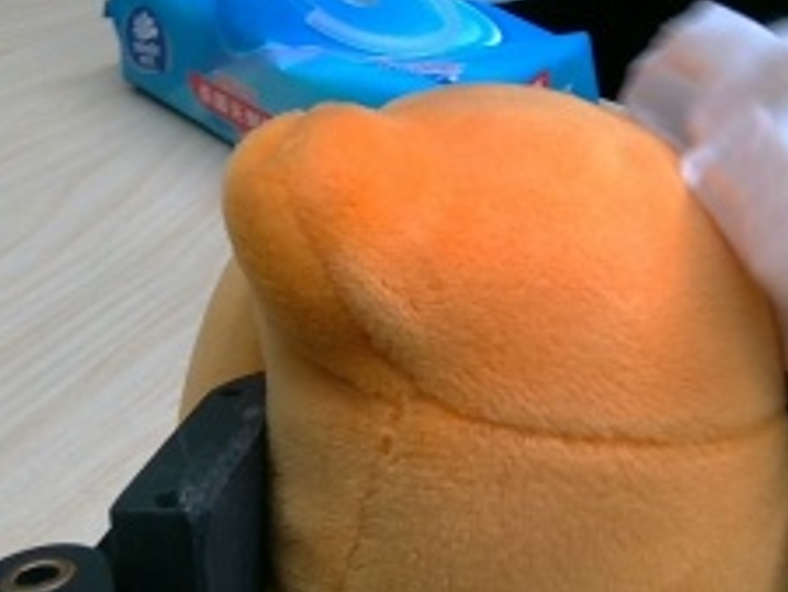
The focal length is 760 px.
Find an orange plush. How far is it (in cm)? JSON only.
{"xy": [492, 303], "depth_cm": 7.1}
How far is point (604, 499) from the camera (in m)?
0.07
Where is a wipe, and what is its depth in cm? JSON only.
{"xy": [775, 99], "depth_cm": 7.3}
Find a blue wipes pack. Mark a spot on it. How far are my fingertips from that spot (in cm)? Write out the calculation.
Where the fingertips would meet: at (523, 421), depth ≈ 11.4 cm
Blue wipes pack: at (264, 33), depth ≈ 29.0 cm
Forward = object depth - fingertip depth = 29.0 - 11.4 = 17.6 cm
Right of the fingertips ≈ -8.4 cm
Down from the fingertips ≈ -13.7 cm
Distance = √(forward² + right² + down²) = √(17.6² + (-8.4)² + (-13.7)²) = 23.8 cm
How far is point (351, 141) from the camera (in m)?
0.07
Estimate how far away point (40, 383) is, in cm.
22.2
